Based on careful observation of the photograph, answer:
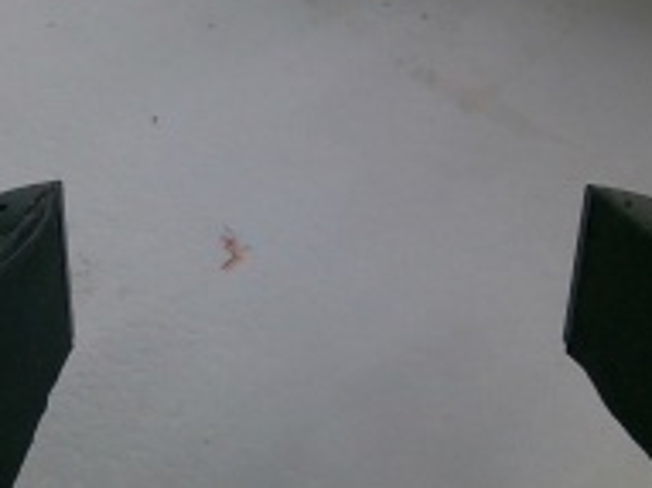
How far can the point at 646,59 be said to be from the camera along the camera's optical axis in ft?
0.88

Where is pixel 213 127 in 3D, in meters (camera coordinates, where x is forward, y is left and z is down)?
(0.225, 0.035, -0.036)

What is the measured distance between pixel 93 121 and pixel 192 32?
0.181 ft

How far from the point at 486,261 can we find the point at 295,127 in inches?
2.77

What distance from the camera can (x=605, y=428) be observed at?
17.6 centimetres

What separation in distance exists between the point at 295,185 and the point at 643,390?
133 mm

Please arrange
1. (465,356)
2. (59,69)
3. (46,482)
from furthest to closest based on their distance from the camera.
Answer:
(59,69) > (465,356) > (46,482)

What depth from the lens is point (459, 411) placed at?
17.5cm

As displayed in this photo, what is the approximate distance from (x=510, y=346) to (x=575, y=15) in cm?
15.3

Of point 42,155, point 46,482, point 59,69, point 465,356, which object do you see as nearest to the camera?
point 46,482

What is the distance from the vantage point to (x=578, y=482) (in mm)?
167

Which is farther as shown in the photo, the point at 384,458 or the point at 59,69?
the point at 59,69

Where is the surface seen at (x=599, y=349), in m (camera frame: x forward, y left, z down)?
(0.101, -0.035, 0.014)

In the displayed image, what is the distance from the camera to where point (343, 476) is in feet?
0.53

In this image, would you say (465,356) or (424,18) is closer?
(465,356)

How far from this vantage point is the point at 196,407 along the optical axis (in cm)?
16.8

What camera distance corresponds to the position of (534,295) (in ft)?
0.65

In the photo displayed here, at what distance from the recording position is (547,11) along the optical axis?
0.922 ft

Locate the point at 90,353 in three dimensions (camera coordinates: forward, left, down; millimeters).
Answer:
(173, 56, 26)

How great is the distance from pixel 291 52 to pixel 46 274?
0.18 m

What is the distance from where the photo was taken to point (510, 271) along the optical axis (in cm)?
20.2

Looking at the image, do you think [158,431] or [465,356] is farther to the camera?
[465,356]

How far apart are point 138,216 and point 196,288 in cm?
2.9
